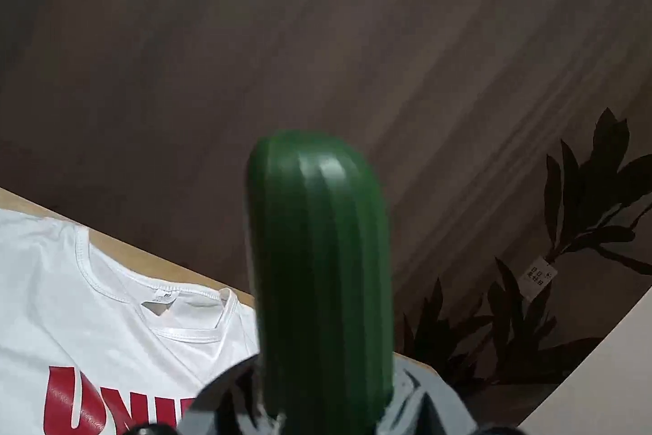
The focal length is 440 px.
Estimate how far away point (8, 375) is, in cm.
25.3
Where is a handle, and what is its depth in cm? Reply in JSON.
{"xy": [322, 283], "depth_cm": 8.4}
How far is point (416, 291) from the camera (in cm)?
157.9
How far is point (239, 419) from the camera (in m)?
0.090
